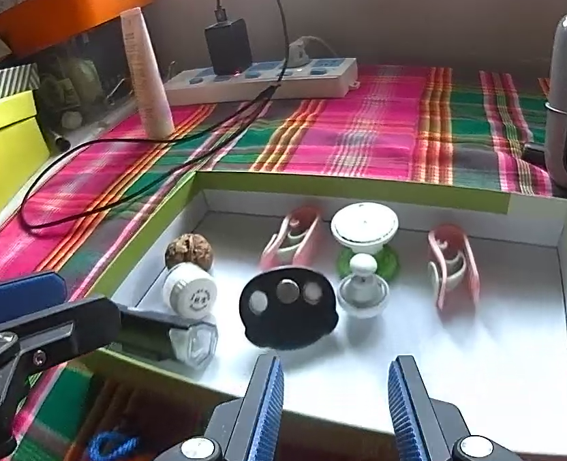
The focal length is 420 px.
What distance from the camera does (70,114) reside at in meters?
0.56

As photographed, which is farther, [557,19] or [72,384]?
[557,19]

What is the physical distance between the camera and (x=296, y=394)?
17.8 centimetres

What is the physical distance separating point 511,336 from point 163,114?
1.287ft

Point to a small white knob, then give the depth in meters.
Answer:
[364,286], 0.194 meters

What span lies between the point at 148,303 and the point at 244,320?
0.251ft

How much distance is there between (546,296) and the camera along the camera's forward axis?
187 mm

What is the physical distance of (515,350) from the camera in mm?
168

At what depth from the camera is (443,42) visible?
508 millimetres

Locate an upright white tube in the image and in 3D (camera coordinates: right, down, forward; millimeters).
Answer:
(148,75), at (-143, -162, 402)

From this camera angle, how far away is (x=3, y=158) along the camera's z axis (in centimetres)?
41.8

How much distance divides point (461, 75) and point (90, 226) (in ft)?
1.45

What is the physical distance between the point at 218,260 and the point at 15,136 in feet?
1.22

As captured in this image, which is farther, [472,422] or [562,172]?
[562,172]

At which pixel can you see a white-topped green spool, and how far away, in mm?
(366, 235), 203 mm

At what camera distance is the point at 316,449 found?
0.501ft

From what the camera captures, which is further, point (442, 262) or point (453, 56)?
point (453, 56)

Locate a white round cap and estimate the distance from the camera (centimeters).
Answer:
(190, 291), 21.0 centimeters

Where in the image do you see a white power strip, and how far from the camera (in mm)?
(267, 78), 465 mm

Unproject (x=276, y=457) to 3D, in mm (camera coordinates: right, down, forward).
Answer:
(-5, 93, 156)

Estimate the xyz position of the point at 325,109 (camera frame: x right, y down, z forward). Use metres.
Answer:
(0.041, -0.124, 0.417)

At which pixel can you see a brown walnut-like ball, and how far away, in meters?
(189, 250), 0.235 meters

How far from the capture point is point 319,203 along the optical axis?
26.0 cm
